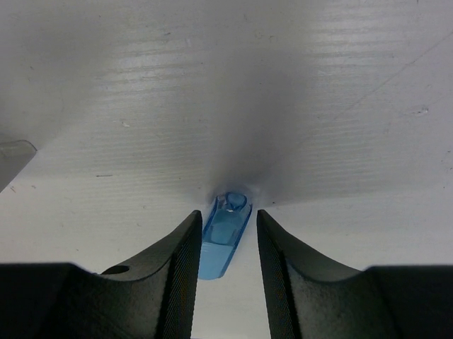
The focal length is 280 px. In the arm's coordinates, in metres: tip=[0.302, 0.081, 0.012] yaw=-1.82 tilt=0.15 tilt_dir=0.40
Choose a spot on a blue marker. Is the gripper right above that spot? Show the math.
Blue marker: at (226, 229)
Spot straight below the gripper: (229, 207)
Error right in the picture ≈ -0.001 m
Error up in the picture ≈ -0.014 m
Picture right, in the arm's axes = (cos(yaw), sin(yaw)) = (cos(-1.82), sin(-1.82)) = (-0.247, -0.969)
Picture up, in the arm's axes = (-sin(yaw), cos(yaw)) = (0.969, -0.247)
Move = error right × picture right + error up × picture up = -0.001 × (-0.247, -0.969) + (-0.014) × (0.969, -0.247) = (-0.013, 0.004) m
Target = tip + move = (0.302, 0.081) + (-0.013, 0.004) = (0.289, 0.085) m
Distance to move = √((-0.013)² + 0.004²) = 0.014 m
Lined up (within 0.02 m)? 0.014 < 0.02, so yes
